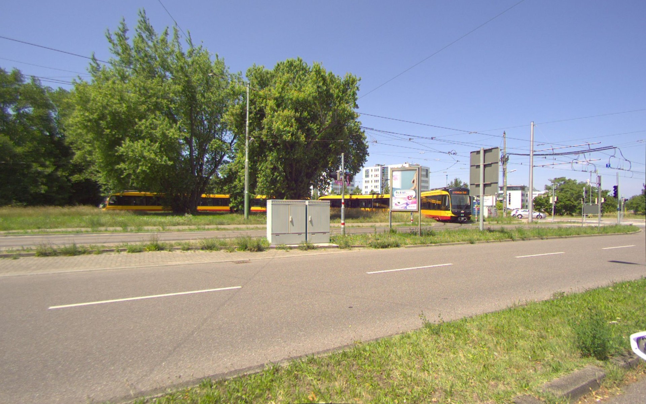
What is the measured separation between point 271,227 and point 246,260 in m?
2.76

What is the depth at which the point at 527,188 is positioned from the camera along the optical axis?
34.7m

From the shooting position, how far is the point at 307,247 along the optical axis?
39.2ft

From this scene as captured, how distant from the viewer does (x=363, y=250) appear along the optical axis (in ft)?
37.1

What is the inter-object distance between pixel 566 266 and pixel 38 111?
76.4 metres

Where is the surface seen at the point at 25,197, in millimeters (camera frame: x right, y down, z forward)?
(-49875, -1180, 55035)

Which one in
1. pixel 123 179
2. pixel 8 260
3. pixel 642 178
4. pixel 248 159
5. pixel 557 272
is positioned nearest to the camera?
pixel 557 272

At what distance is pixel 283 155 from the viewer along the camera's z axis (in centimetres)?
2740

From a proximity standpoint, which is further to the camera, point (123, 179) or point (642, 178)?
point (642, 178)

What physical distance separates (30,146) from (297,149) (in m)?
55.4

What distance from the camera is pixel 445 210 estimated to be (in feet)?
107

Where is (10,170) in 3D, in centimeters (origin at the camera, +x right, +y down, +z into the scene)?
(-5423, -561, 5706)

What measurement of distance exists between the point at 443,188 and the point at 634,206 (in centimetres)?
6125

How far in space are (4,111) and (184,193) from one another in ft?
185

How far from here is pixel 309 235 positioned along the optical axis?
42.1 feet

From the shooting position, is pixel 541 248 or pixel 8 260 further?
pixel 541 248

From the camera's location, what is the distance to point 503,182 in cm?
4270

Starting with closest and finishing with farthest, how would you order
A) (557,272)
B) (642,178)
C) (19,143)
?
(557,272) → (19,143) → (642,178)

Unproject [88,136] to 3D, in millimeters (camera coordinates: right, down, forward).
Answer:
(-23999, -6590, 33529)

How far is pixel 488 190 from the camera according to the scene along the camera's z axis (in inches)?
687

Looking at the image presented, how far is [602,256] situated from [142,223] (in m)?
19.7

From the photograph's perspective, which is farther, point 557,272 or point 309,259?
point 309,259

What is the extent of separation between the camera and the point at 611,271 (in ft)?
25.6
